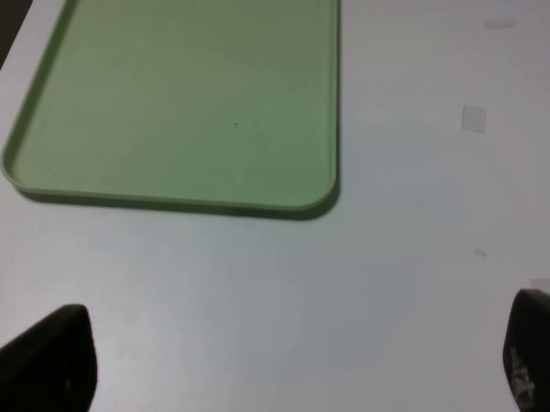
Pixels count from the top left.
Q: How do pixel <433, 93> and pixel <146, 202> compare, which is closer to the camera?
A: pixel <146, 202>
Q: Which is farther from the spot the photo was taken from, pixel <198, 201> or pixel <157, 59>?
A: pixel <157, 59>
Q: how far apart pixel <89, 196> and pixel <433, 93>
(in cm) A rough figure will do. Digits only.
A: 31
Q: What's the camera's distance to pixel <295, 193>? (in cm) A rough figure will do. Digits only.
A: 41
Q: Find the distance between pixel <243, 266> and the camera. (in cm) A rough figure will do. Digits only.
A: 38
